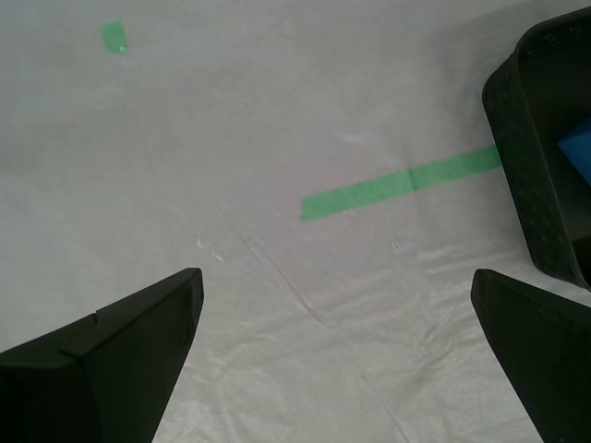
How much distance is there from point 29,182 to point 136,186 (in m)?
0.092

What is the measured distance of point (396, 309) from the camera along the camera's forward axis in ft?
0.962

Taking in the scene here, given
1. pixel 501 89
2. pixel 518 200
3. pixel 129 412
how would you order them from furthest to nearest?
pixel 518 200 > pixel 501 89 > pixel 129 412

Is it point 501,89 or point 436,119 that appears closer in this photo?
point 501,89

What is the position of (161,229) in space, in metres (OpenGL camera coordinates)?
(-0.117, -0.004, -0.299)

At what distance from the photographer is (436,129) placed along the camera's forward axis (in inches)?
11.52

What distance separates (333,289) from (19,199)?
27.4 centimetres

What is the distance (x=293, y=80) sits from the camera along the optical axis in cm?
29.5

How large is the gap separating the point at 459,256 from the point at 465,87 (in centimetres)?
13.8

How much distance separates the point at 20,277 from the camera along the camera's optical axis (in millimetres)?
301

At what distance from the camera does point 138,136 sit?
29.9 centimetres

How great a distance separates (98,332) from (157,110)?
0.274m

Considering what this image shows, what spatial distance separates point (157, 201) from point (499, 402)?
325 millimetres

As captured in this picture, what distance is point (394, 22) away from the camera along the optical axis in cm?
29.3

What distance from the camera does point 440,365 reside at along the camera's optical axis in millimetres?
292

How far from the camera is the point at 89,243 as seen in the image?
0.984 feet

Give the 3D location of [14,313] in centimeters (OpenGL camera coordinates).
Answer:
(-24.2, -7.5, -30.1)

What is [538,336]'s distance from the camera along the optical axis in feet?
0.258

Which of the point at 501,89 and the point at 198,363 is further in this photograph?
the point at 198,363

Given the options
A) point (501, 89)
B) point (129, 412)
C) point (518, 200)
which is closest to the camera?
point (129, 412)

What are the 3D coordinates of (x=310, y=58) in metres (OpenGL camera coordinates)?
(0.007, 0.137, -0.295)

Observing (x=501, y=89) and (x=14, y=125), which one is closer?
(x=501, y=89)

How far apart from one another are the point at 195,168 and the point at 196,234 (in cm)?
5.5
